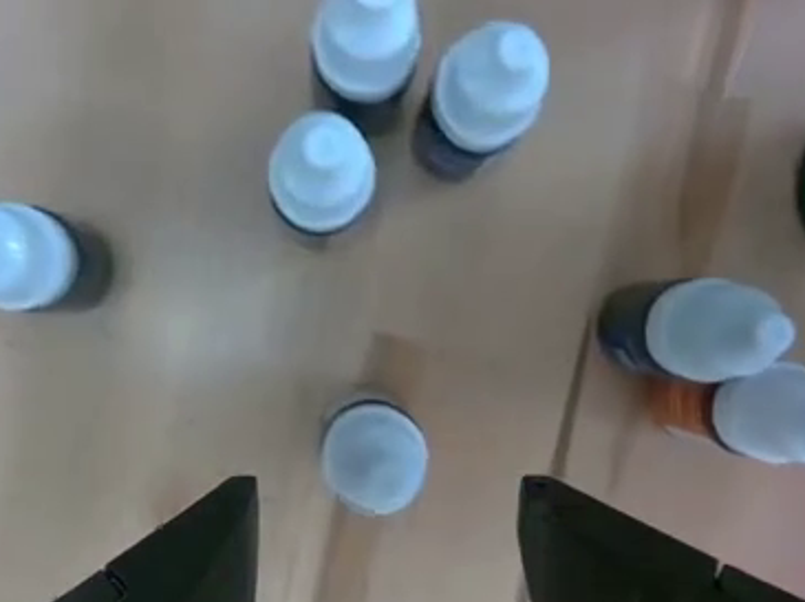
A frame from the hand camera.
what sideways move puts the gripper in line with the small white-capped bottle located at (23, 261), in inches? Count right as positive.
-2.3
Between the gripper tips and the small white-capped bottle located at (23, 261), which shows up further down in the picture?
the gripper tips
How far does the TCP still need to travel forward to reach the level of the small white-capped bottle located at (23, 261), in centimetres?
1.4
